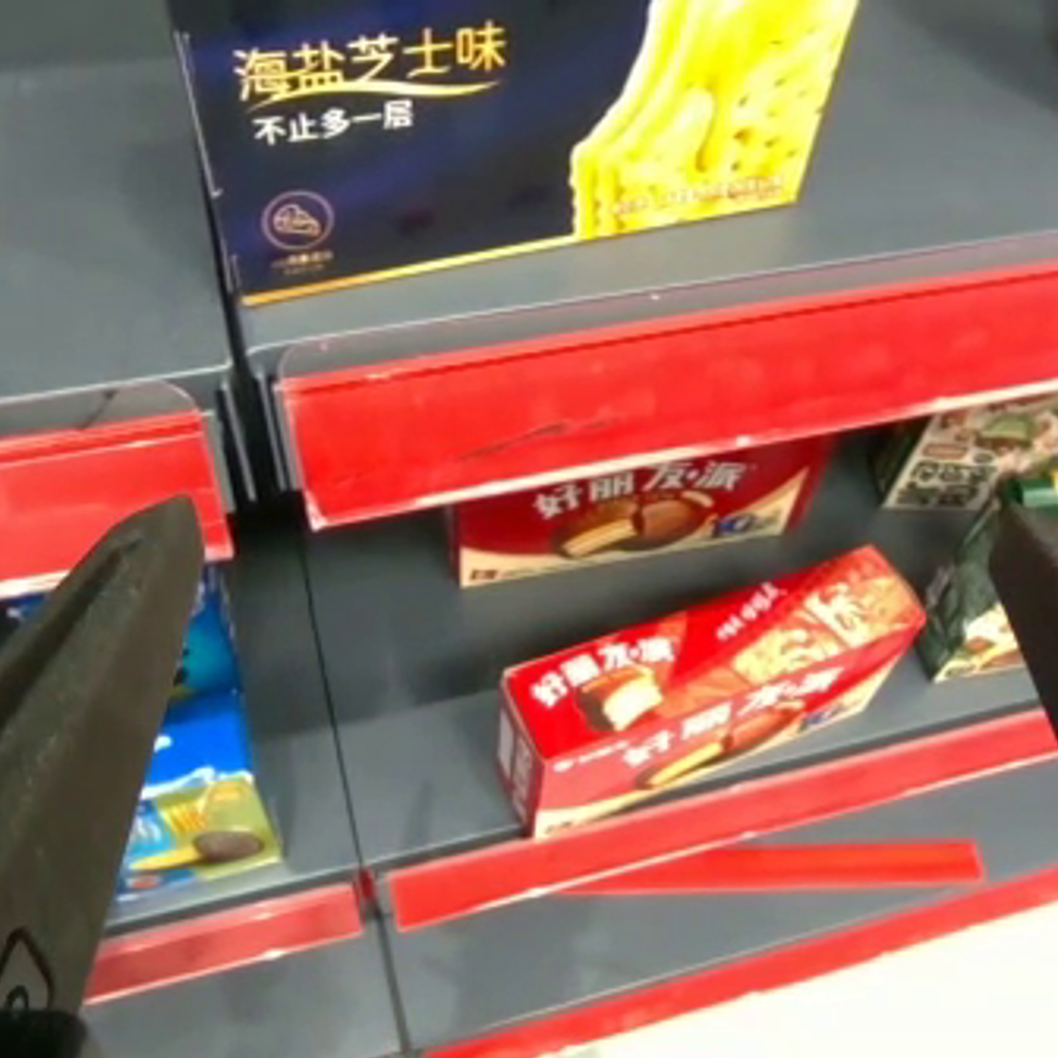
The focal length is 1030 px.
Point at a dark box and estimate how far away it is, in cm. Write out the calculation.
Location: (508, 127)
Endpoints: (209, 152), (810, 152)
Apparent size = 810 − 209 = 601 px
True size ≈ 16.3 cm
Distance = focal length × true size / apparent size = 1030 × 16.3 / 601 = 27.9 cm
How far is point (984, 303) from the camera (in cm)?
30.8
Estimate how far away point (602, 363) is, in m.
0.287
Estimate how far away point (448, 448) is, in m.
0.288
